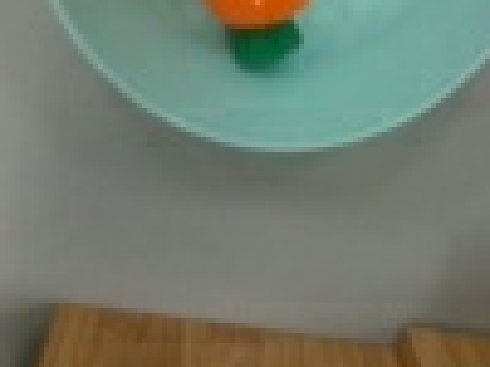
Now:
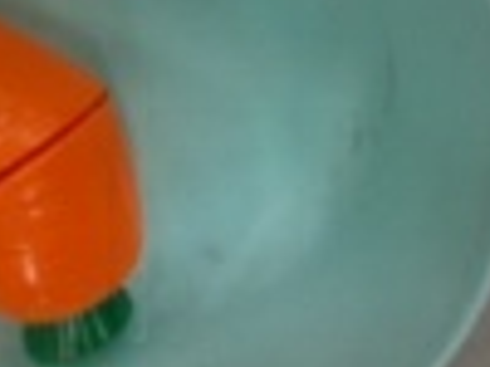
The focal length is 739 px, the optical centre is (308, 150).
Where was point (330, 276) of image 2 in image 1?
[428, 8]
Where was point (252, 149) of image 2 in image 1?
out of view
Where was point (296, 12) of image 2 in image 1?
out of view
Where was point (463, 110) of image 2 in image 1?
out of view
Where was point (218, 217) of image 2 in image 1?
out of view
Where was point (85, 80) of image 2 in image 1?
out of view
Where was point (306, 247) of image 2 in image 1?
out of view
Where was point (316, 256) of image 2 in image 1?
[415, 1]
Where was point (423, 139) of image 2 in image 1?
out of view
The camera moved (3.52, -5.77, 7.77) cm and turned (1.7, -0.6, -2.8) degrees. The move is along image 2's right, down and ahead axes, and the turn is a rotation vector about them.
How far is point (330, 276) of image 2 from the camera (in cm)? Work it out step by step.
In image 1: (428, 8)
Lens distortion: small
With the camera's turn undone = (428, 8) rotated by (-1.7, 0.6, 2.8) degrees = (442, 37)
Shift in y = 37 - 276 = -239 px
Pixels from centre = 37 - 150 = -113 px
Depth = (focal length * move down - pixels from centre * move ahead) / shift = (739 * (-5.77) - (-113) * 7.77) / (-239) = (-4264.03 - (-878.01)) / (-239) = -3386.02 / (-239) = 14.2 cm
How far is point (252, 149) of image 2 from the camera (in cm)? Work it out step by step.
In image 1: out of view, so can't triangulate
Depth ≈ 15.1 cm
